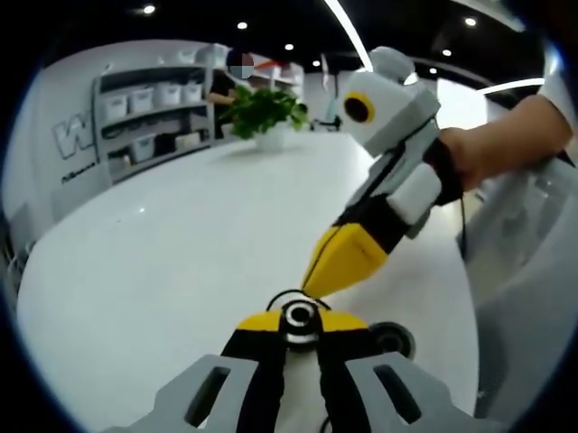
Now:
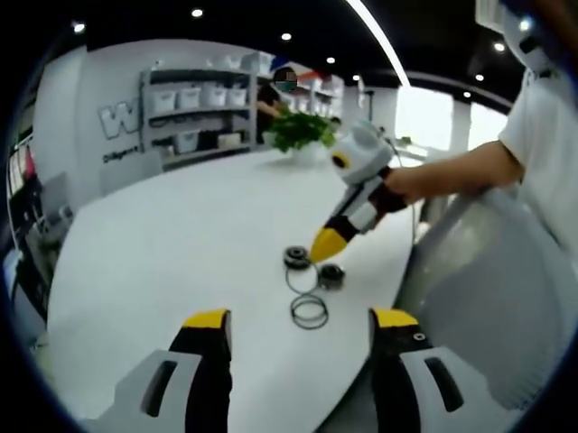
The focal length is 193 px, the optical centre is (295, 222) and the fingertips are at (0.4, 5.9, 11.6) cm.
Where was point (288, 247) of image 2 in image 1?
[283, 304]
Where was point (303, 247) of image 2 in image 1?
[305, 296]
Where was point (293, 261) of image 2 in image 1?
[295, 340]
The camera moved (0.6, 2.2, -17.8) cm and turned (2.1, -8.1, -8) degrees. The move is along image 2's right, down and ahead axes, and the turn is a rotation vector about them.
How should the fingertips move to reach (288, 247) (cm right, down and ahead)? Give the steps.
Same point in image 1: (283, 304)
Lens distortion: small
Without the rotation = (283, 304) rotated by (-2.1, 8.1, 8) degrees = (298, 312)
Shift in y = 312 − 247 = 65 px
Pixels from centre = 312 − 222 = 90 px
Depth = (focal length × move down − pixels from centre × move ahead) ÷ shift = (193 × 2.2 − 90 × (-17.8)) ÷ 65 = (424.6 − (-1602)) ÷ 65 = 2026.6 ÷ 65 = 31.2 cm
Right of the camera = (x − centre x) × depth ÷ focal length = (288 − 295) × 31.2 ÷ 193 = -1.1 cm
Down from the camera = (y − centre y) × depth ÷ focal length = (247 − 222) × 31.2 ÷ 193 = 4.0 cm
Offset = (right, down, depth) − fingertips = (-1.1, 4.0, 31.2) − (0.4, 5.9, 11.6) = (-1.5, -1.9, 19.6) cm
Between the fingers? no
